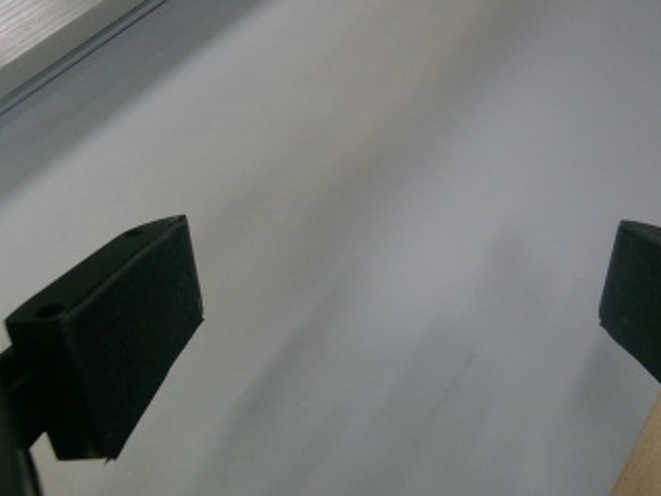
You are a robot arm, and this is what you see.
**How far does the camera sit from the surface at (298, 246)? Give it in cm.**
14.8

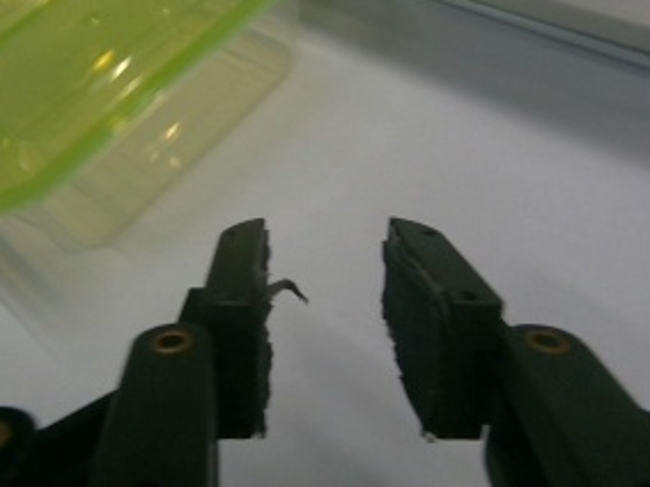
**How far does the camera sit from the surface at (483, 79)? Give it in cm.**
19.5

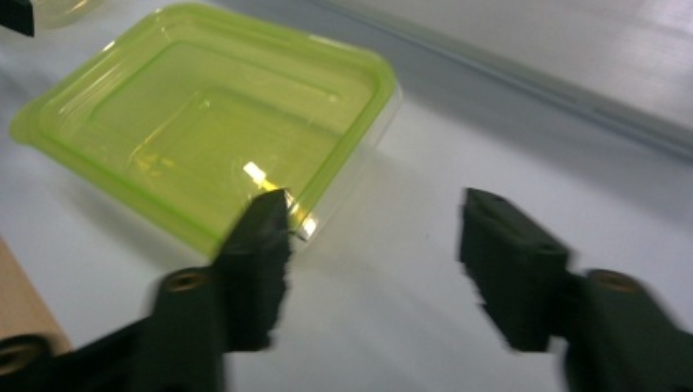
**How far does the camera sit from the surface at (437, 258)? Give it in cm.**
16.1

